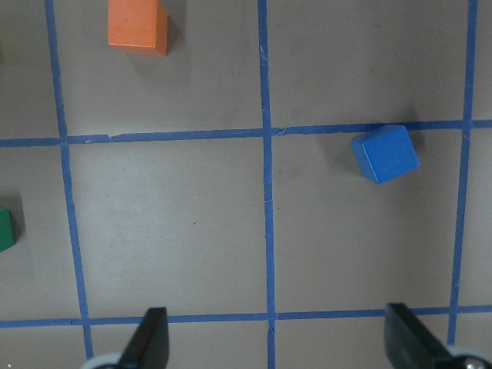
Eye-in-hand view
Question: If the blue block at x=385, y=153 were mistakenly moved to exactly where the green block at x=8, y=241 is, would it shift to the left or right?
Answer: Left

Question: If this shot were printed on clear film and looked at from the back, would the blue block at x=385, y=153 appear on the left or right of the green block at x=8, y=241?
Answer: Left

